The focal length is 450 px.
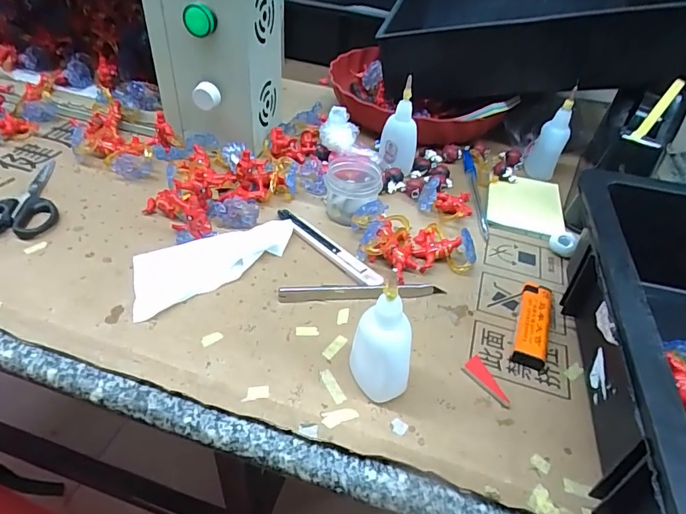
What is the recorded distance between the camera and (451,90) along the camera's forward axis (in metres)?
0.561

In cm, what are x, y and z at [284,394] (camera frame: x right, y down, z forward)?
(-3.8, 9.0, 29.8)

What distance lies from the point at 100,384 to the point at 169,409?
2.04 inches

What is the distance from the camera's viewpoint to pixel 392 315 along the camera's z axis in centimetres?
25.8

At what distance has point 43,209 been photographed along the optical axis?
424 millimetres

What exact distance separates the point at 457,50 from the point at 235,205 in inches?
12.44

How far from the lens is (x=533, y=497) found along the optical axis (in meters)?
0.261

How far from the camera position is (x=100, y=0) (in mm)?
709

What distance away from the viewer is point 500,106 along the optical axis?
21.41 inches

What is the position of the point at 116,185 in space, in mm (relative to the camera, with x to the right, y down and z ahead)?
(-235, -75, 472)

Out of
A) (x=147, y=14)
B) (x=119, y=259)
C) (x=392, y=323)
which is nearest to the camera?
(x=392, y=323)

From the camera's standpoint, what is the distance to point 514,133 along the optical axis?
1.923 ft

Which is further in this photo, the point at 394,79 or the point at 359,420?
the point at 394,79

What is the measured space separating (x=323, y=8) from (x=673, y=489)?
0.799 metres

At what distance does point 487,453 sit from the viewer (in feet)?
0.914

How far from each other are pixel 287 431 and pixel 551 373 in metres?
0.193

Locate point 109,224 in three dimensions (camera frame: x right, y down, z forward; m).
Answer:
(-0.216, -0.030, 0.421)

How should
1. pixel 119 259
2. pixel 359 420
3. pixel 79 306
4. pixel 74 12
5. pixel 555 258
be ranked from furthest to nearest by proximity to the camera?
pixel 74 12 > pixel 555 258 > pixel 119 259 > pixel 79 306 > pixel 359 420

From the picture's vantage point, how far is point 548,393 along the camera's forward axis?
31.6 cm

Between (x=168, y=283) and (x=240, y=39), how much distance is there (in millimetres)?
393

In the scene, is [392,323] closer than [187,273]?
Yes

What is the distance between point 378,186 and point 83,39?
518 mm

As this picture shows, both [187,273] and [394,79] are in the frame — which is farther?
[394,79]
